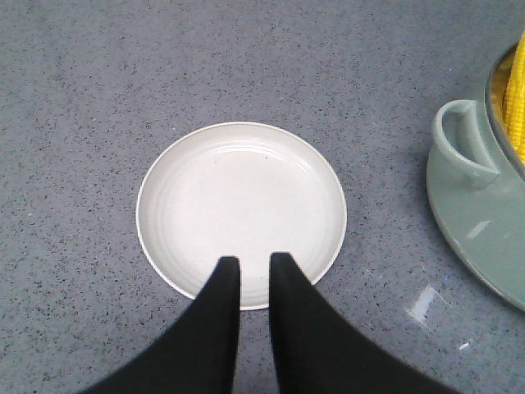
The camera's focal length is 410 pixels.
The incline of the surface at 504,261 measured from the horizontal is 86 deg.
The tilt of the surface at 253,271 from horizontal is 5 deg.
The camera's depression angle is 60 deg.
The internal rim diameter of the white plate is 7.3 inches.
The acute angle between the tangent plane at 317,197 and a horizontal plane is 24 deg.
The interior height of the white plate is 0.8 inches.
